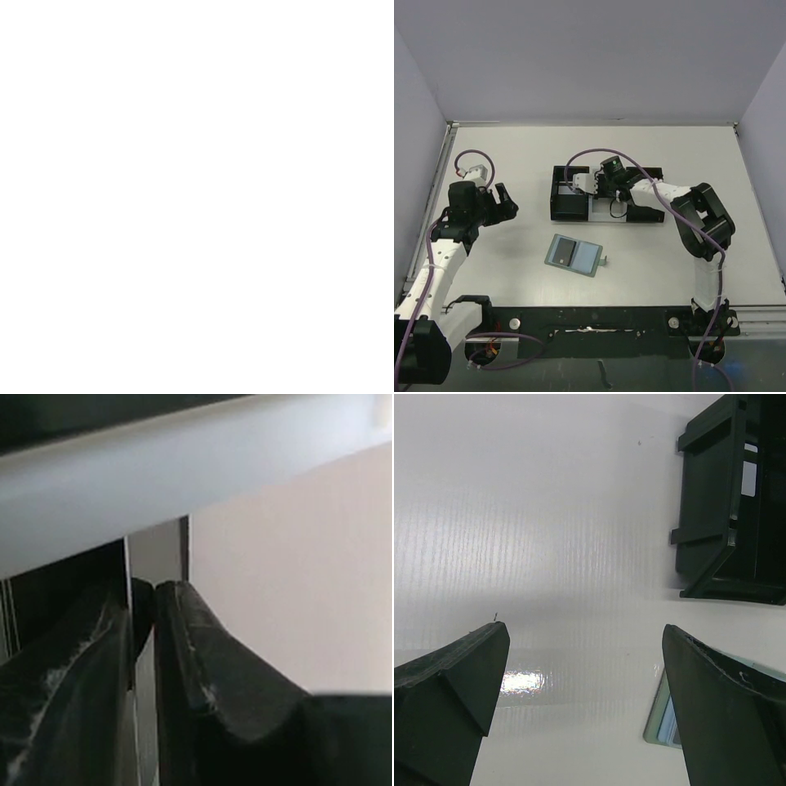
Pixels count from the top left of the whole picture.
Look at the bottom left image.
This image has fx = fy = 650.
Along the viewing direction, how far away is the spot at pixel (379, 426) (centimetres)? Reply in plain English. The camera sees the spot at pixel (379, 426) at a depth of 8.9 cm.
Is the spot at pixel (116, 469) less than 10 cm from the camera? Yep.
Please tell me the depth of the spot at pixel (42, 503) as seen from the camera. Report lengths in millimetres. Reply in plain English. The range from the camera to the spot at pixel (42, 503) is 62 mm.
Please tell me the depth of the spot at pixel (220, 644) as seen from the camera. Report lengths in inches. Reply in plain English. The distance between the lens and the spot at pixel (220, 644) is 3.9 in.
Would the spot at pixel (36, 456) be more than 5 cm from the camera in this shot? Yep.
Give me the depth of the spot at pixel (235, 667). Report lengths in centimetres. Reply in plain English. The spot at pixel (235, 667) appears at a camera distance of 9.1 cm.
